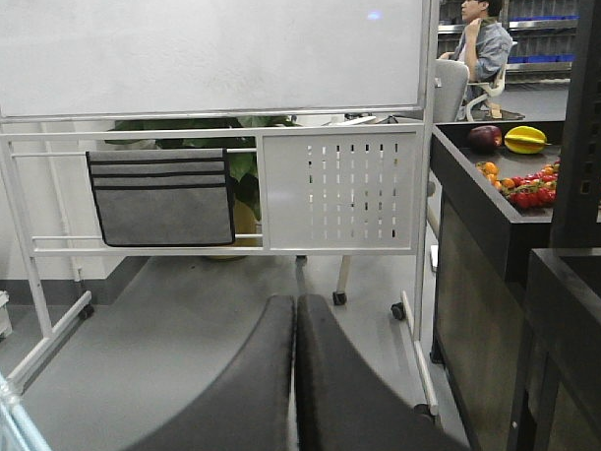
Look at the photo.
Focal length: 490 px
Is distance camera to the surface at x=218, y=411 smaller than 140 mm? yes
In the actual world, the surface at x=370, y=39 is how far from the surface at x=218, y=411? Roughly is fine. about 1254 mm
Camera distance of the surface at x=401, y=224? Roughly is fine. about 1386 mm
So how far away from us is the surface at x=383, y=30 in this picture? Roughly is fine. about 1199 mm
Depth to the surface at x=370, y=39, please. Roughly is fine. about 1209 mm
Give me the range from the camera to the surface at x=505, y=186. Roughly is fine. about 1054 mm
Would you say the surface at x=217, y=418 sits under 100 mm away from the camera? yes
